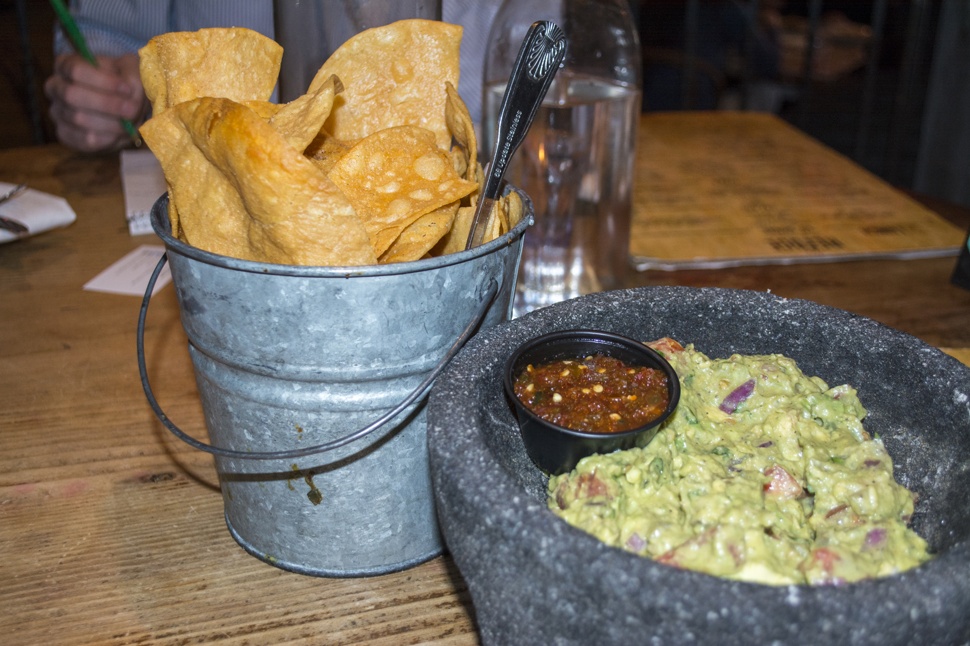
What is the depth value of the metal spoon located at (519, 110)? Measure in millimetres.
448

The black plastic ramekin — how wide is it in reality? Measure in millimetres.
60

